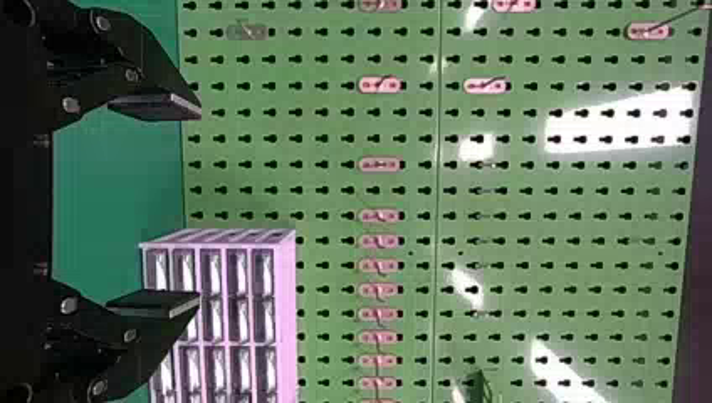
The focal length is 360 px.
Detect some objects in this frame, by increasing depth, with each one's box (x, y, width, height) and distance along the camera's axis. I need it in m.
- green plastic object: [54, 0, 131, 302], 0.527 m
- pink plastic clip: [626, 22, 46, 18], 0.675 m
- pink plastic clip: [359, 76, 44, 18], 0.689 m
- pink plastic clip: [463, 77, 47, 17], 0.689 m
- pink plastic clip: [359, 156, 42, 17], 0.707 m
- green plastic object: [178, 0, 531, 403], 0.707 m
- pink plastic clip: [359, 208, 41, 15], 0.717 m
- pink plastic clip: [359, 235, 42, 14], 0.725 m
- pink plastic clip: [359, 259, 42, 15], 0.727 m
- pink plastic clip: [359, 284, 41, 15], 0.732 m
- pink plastic clip: [359, 307, 44, 15], 0.737 m
- pink plastic clip: [359, 331, 41, 13], 0.742 m
- pink plastic clip: [359, 354, 39, 14], 0.746 m
- pink plastic clip: [359, 376, 39, 15], 0.750 m

